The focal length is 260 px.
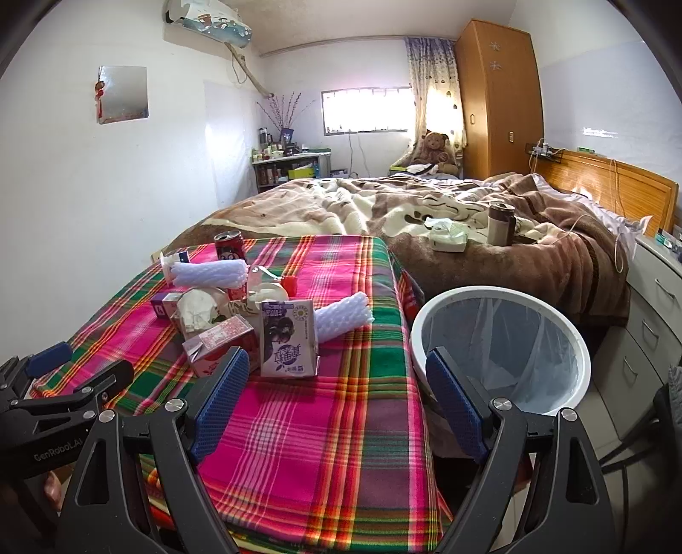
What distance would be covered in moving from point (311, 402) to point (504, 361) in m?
0.335

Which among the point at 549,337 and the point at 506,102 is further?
the point at 506,102

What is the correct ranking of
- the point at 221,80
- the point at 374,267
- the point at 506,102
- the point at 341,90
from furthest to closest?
the point at 341,90 > the point at 221,80 > the point at 506,102 > the point at 374,267

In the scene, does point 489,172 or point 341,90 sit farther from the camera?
point 341,90

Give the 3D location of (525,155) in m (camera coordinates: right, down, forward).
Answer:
(1.510, -1.013, 1.490)

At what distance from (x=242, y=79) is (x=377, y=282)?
8.753 ft

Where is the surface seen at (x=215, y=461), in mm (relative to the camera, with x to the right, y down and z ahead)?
(-96, 144, 160)

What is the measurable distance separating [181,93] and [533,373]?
2.233 metres

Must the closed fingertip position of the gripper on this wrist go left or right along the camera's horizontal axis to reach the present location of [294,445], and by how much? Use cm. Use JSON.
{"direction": "left", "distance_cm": 3.2}

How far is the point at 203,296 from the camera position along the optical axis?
0.300 m

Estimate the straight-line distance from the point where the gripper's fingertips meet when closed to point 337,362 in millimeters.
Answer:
141

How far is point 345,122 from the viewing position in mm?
2407

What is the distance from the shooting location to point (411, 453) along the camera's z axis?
0.164 m

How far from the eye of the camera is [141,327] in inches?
13.03

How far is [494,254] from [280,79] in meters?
2.910

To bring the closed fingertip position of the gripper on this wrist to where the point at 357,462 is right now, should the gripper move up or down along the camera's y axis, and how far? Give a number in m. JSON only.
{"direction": "down", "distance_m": 0.097}

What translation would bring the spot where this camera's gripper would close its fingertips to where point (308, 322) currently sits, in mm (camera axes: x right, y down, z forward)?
(-25, -1, 104)

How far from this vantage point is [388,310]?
0.333 metres

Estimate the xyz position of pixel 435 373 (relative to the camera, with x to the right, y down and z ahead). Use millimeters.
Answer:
(42, 38, 100)

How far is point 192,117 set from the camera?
143.0 centimetres

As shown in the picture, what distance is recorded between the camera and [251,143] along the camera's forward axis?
2.294 meters

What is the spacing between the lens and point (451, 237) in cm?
62.5

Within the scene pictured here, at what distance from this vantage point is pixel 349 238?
0.568 metres

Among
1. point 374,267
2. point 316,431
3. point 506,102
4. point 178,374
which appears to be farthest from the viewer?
point 506,102

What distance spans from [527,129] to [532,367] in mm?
2122

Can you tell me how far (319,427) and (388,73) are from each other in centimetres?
297.7

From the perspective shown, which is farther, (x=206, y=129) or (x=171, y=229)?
(x=206, y=129)
